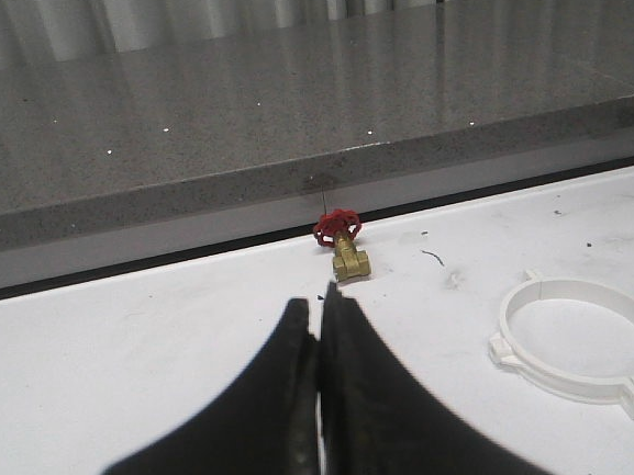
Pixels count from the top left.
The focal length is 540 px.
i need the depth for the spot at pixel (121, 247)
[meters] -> 0.583
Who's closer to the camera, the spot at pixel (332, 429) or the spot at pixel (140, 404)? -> spot at pixel (332, 429)
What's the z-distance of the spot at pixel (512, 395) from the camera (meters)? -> 0.399
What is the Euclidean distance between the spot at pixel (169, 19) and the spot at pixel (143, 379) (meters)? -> 0.853
